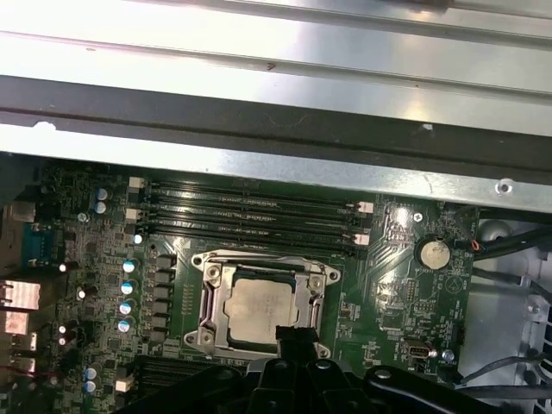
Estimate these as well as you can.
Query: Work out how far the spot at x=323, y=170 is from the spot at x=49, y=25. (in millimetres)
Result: approximately 275 mm
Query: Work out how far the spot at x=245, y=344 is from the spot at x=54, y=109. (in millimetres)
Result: approximately 196 mm
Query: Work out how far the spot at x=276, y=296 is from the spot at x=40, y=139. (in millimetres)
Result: approximately 175 mm
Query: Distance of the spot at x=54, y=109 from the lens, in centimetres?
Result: approximately 8 cm
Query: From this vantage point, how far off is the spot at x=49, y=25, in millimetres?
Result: approximately 250 mm
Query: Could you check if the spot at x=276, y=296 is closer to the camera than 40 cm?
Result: yep
